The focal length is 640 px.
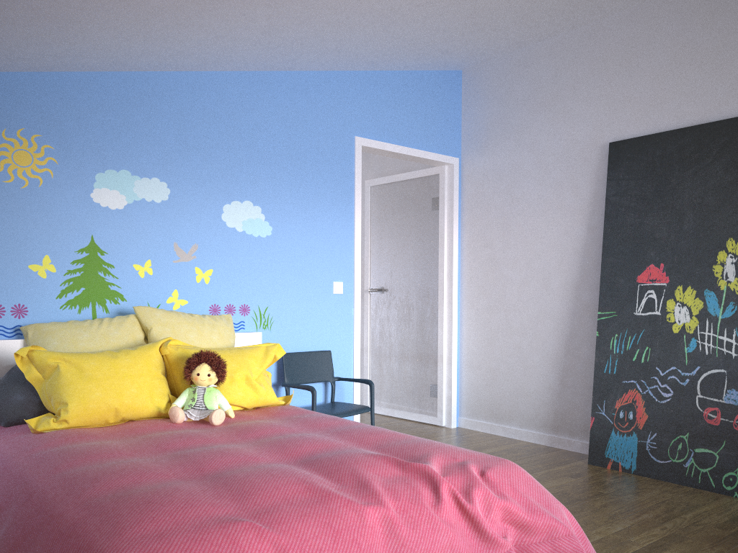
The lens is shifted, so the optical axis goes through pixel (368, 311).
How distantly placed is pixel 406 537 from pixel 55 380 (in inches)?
66.5

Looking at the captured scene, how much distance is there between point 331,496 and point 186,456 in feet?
2.03

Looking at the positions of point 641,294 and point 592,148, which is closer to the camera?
point 641,294

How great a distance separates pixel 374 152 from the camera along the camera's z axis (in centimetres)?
460

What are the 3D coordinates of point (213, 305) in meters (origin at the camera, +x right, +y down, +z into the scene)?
(-0.91, -0.03, 3.74)

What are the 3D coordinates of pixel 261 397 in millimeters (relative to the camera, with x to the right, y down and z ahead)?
(-523, 419, 3098)

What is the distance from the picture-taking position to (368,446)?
242cm

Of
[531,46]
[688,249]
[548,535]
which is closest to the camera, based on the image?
[548,535]

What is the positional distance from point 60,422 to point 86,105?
5.45 ft

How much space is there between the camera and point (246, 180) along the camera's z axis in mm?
3854

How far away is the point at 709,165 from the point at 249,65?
2666 millimetres

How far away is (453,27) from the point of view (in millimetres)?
3658

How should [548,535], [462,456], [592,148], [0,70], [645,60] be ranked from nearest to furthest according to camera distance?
[548,535] → [462,456] → [0,70] → [645,60] → [592,148]

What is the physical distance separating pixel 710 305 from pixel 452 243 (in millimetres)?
2004

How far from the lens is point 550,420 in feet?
14.5

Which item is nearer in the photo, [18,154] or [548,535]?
[548,535]

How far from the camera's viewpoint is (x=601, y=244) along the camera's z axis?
4116 millimetres

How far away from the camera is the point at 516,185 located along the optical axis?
4.63 m

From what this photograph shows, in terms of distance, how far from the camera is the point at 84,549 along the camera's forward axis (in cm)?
150

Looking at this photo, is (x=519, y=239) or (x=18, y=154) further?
(x=519, y=239)

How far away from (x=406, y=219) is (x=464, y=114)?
95 cm

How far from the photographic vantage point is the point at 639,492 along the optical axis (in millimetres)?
3359

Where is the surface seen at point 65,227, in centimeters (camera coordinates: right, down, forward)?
(-153, -43, 322)
